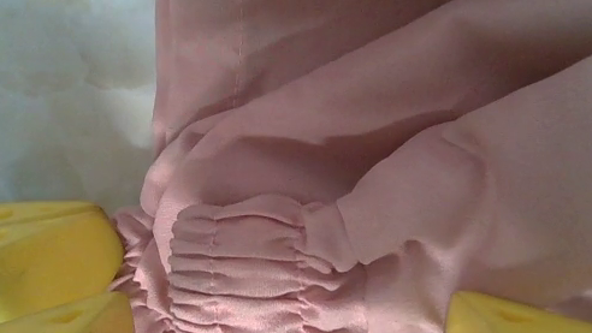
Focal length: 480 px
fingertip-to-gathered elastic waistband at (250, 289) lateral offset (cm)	left: 0.8
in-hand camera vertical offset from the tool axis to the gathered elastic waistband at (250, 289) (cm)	up: 0.3
